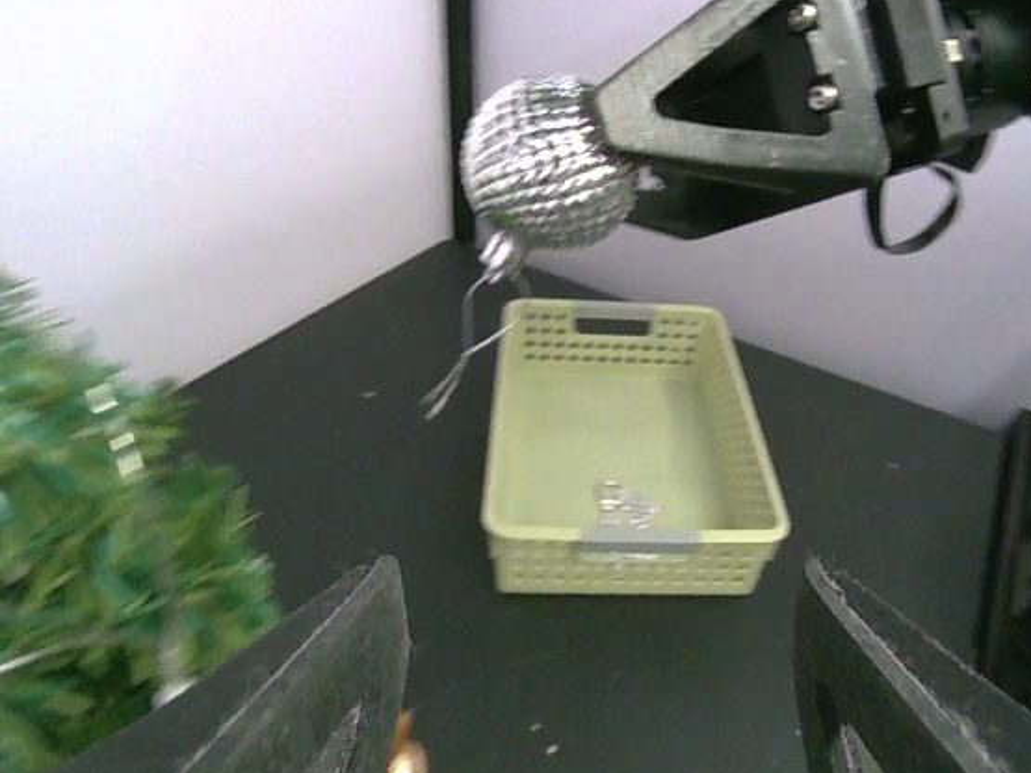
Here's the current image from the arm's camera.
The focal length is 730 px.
Query: After setting the jaws for the silver glitter ball at pixel column 547, row 183 and then reaching for the pale yellow perforated basket at pixel column 617, row 393, is the jaw gap too wide or too narrow?
Result: Too narrow
Query: Which word should go in the gap of 'in real life, the pale yellow perforated basket at pixel column 617, row 393 is ___ than the silver glitter ball at pixel column 547, row 183', bigger or smaller?
Result: Bigger
